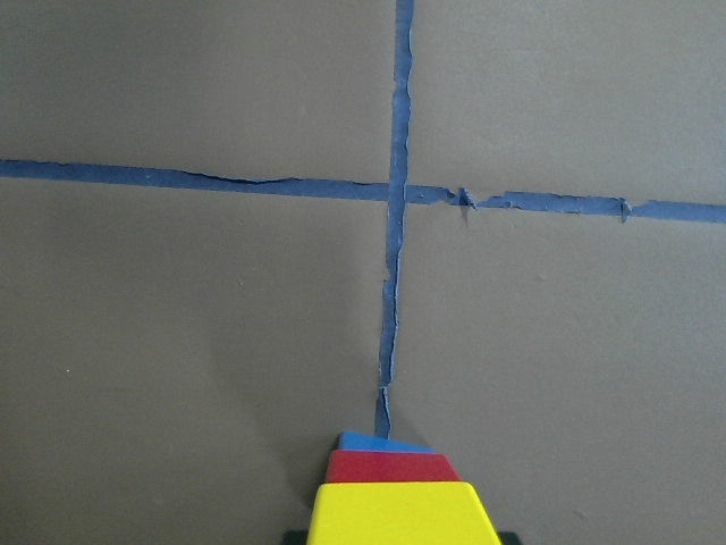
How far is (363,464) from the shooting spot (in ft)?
0.697

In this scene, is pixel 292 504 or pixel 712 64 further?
pixel 712 64

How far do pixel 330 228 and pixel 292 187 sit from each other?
31 mm

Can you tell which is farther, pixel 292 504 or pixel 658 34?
pixel 658 34

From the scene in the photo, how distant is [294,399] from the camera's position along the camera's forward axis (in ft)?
0.917

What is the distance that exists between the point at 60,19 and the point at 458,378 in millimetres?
293

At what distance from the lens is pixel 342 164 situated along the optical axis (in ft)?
0.944

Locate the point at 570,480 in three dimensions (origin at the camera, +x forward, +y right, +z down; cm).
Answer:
(28.0, 11.0, 10.9)

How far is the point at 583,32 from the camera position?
296 mm

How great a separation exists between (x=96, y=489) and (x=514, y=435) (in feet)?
0.724

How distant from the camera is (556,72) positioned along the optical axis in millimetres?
294

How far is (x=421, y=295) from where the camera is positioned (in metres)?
0.284

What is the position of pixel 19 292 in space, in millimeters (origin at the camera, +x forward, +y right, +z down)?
(279, -182, 9)

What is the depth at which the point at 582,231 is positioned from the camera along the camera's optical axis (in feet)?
0.947

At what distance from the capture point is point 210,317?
281 millimetres

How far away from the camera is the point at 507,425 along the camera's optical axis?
0.922ft

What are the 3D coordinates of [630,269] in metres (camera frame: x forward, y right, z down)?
(0.288, 0.146, -0.003)

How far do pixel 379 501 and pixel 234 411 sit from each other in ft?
0.431

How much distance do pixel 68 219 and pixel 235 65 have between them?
0.123m

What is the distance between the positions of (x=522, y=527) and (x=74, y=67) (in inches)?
13.60
